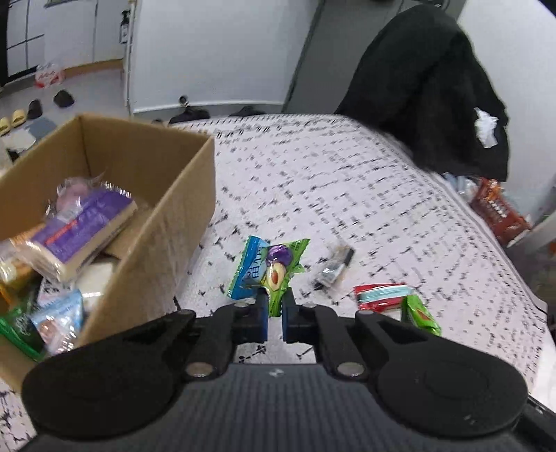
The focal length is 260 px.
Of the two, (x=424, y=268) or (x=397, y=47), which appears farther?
(x=397, y=47)

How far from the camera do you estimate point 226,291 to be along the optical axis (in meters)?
0.200

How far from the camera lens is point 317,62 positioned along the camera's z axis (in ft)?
3.804

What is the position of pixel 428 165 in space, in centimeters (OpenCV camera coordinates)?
(29.5, -12.8, 42.4)

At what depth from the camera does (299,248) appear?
0.143 m

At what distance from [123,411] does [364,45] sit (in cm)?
130.6

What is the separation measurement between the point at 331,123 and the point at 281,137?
0.134 m

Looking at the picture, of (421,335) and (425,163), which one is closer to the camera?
(421,335)

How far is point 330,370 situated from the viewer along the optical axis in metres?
0.060

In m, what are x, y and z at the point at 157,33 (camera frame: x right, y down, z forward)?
(-0.510, -0.856, 0.785)

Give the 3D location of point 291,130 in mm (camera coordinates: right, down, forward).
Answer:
(25, -162, 393)

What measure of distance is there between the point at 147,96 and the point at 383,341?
4.350ft

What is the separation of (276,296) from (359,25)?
4.231 ft

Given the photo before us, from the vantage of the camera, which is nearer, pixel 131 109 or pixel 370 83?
pixel 370 83

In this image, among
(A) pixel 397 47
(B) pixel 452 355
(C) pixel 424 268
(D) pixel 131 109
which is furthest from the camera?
(D) pixel 131 109

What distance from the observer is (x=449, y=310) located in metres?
0.234

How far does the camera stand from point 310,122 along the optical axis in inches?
16.84

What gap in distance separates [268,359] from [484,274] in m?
0.344

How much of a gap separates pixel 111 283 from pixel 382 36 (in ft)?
2.236

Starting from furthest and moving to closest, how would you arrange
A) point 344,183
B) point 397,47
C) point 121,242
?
point 397,47, point 344,183, point 121,242

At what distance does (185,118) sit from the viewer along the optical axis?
1063 millimetres

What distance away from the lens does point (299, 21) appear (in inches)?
40.69

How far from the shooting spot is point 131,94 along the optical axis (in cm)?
100.6
